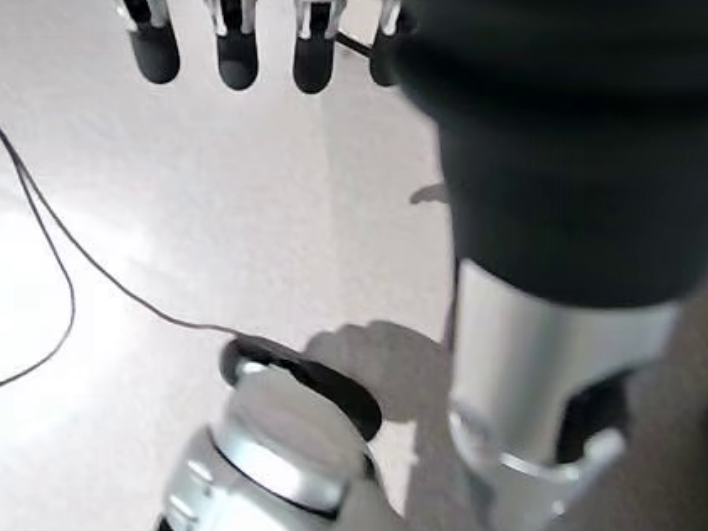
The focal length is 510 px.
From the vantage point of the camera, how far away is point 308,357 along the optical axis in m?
0.614

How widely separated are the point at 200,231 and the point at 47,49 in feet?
1.015

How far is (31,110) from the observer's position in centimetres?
59.2

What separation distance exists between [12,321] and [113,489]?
0.721ft

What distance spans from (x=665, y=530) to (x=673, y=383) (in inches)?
6.44

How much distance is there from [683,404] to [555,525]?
0.210 m

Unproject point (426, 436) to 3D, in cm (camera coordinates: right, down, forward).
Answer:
(8.0, 19.7, 62.5)

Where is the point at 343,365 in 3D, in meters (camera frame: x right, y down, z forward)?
(-0.014, 0.118, 0.621)

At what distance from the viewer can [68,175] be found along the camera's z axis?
1.926 ft

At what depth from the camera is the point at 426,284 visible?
65.9cm

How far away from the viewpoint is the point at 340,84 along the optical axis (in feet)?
2.254

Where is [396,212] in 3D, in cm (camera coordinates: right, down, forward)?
(5.0, -6.8, 67.0)

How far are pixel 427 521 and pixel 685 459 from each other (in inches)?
12.15

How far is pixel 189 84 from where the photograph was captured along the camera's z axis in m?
0.644

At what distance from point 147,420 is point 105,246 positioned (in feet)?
0.689

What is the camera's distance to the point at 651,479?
0.662 meters

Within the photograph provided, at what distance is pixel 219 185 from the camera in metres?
0.627

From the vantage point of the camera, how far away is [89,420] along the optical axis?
54.2cm
